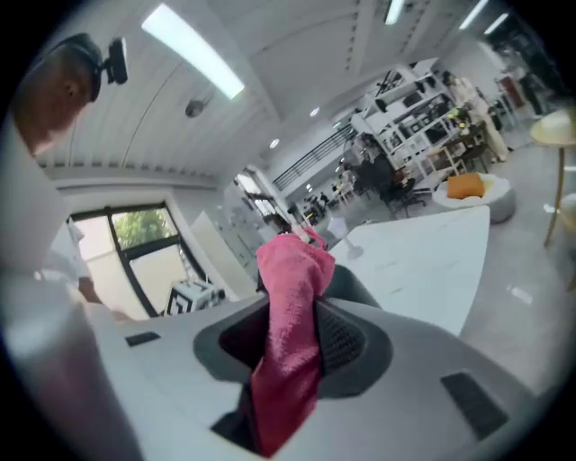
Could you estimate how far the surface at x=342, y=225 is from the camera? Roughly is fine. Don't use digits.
fifty-three centimetres
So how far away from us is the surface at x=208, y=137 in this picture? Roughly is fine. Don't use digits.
one hundred seventy-four centimetres
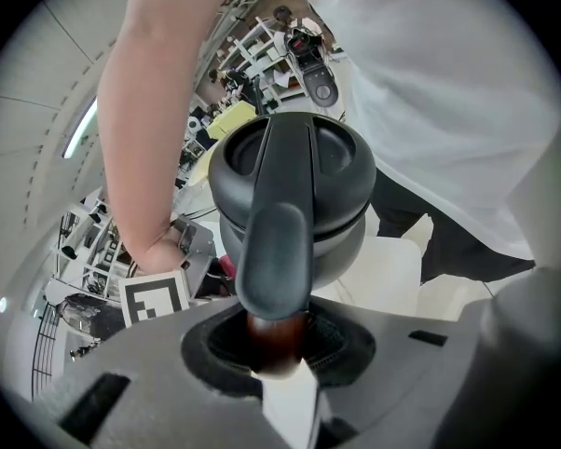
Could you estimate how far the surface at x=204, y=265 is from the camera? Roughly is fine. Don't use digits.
fourteen centimetres
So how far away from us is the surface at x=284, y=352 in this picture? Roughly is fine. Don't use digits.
seven centimetres
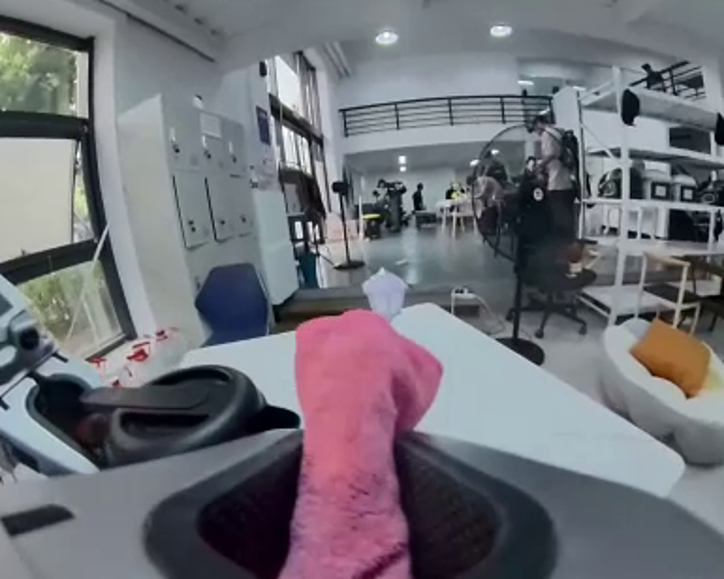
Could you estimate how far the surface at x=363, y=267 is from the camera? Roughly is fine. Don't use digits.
three hundred fifty-nine centimetres
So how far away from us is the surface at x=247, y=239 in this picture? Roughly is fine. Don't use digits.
two hundred eleven centimetres
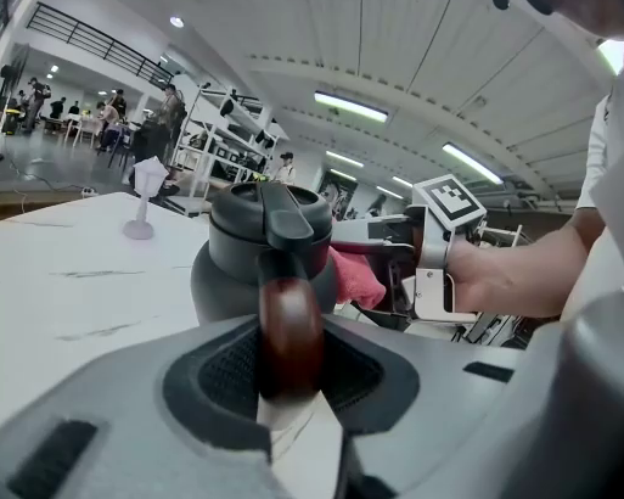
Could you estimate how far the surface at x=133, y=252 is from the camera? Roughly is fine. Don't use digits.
twenty-seven centimetres
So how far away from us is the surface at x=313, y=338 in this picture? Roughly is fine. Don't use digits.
eight centimetres
